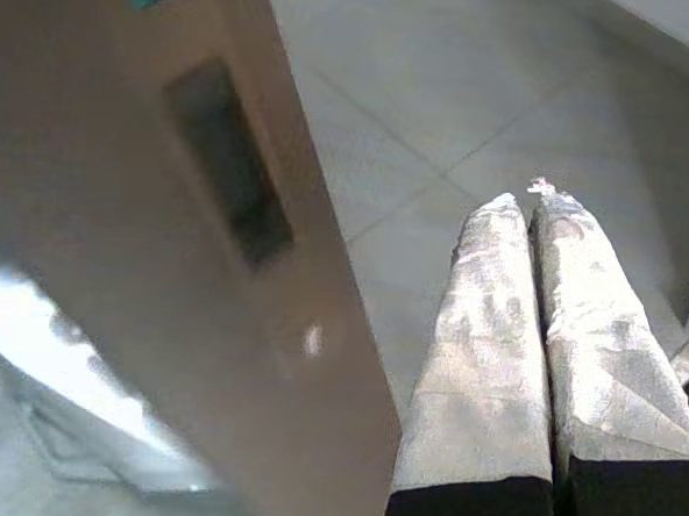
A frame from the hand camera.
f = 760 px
The z-distance from the camera to pixel (411, 241) is 153 cm.
Given pixel (402, 339) and pixel (320, 66), the farther one from the lens is pixel (320, 66).
The z-distance from the camera to pixel (428, 122) is 170 cm.
